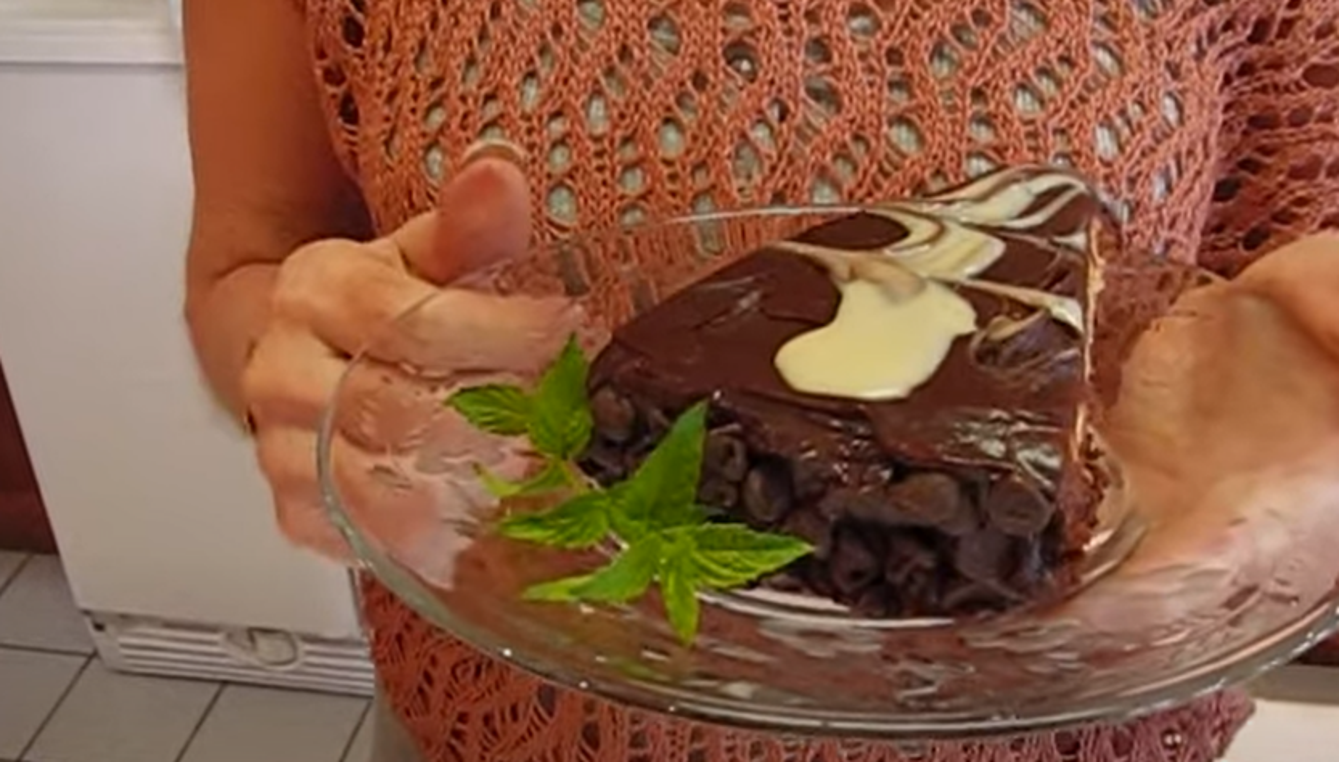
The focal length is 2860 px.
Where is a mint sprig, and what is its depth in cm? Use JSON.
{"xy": [621, 508], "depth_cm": 60.6}
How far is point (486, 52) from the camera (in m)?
0.74
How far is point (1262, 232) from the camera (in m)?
0.75
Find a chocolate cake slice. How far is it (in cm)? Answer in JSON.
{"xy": [888, 394], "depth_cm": 62.7}
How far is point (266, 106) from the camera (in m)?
0.80
